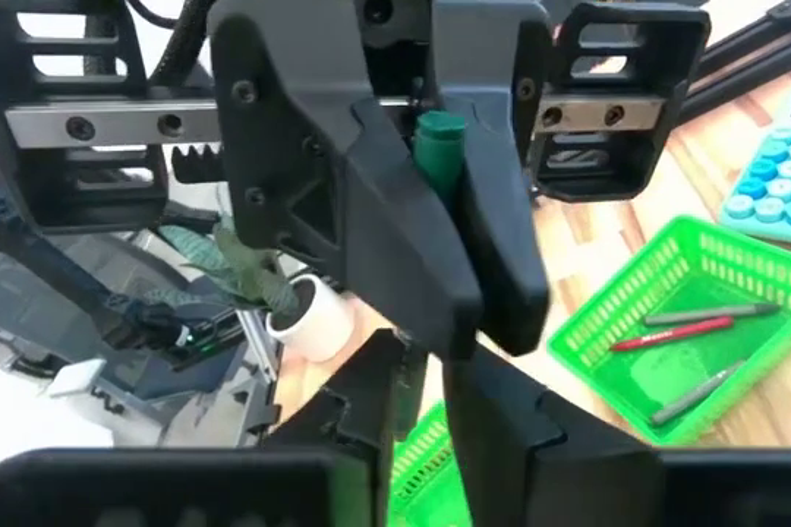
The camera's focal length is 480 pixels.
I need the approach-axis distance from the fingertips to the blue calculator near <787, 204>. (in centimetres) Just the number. 25.9
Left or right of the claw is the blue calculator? right
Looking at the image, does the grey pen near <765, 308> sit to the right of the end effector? Yes
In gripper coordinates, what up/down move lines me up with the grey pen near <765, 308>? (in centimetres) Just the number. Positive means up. -9.2
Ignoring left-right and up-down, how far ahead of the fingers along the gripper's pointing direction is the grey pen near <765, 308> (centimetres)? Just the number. 21.3
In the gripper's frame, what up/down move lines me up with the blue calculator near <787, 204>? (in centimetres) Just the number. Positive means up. -2.6
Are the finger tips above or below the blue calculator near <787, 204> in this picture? Below
